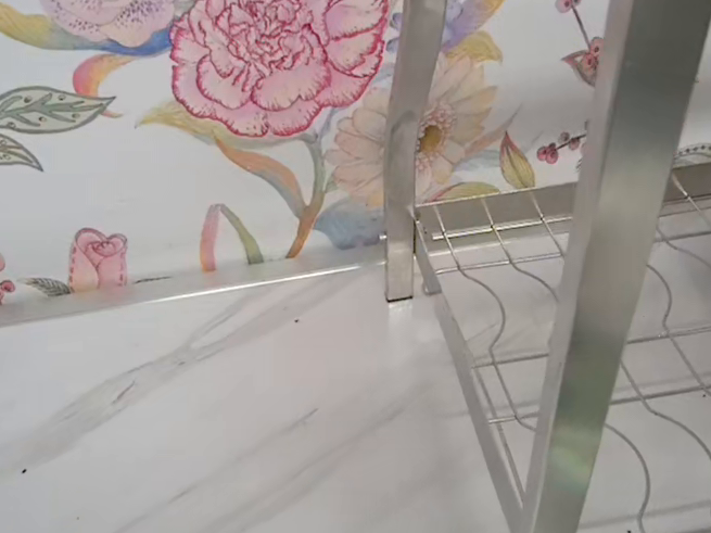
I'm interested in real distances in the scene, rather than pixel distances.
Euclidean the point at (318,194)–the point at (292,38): 124 mm
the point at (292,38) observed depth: 525 mm
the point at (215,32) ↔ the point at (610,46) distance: 392 mm
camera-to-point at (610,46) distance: 166 mm
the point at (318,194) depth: 602 mm
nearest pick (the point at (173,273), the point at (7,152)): The point at (7,152)
